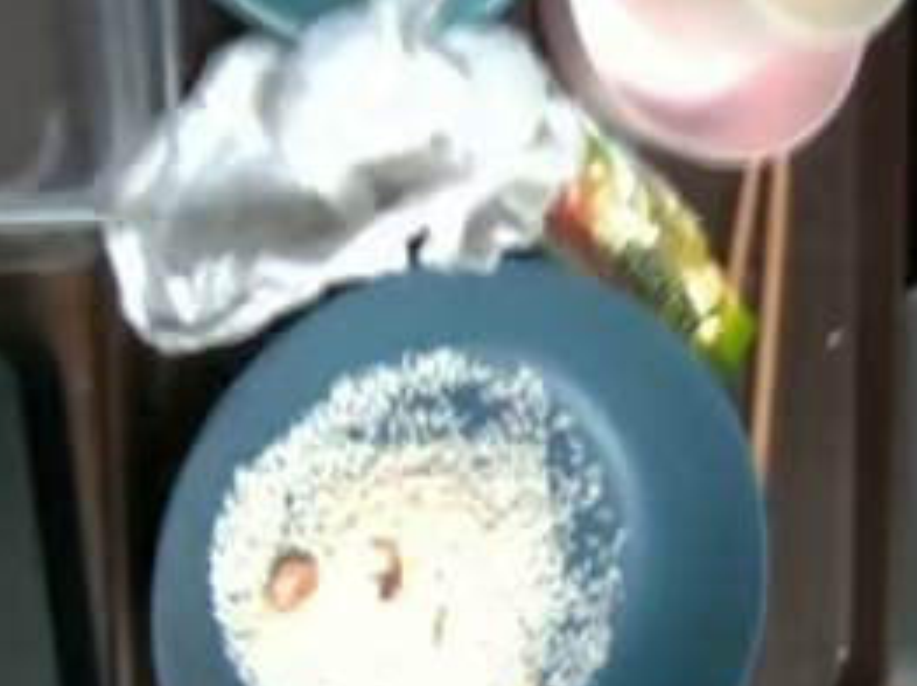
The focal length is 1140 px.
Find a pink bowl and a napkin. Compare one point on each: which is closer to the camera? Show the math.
Pink bowl: pixel (652, 40), depth ≈ 37.6 cm
Napkin: pixel (337, 162), depth ≈ 31.8 cm
Comparison: 31.8 < 37.6
Closer to the camera: napkin
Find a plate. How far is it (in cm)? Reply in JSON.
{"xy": [712, 586], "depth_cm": 41.1}
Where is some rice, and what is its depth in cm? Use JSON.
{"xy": [411, 586], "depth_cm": 38.6}
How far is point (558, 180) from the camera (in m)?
0.355
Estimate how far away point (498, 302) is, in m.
0.362
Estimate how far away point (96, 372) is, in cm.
33.0
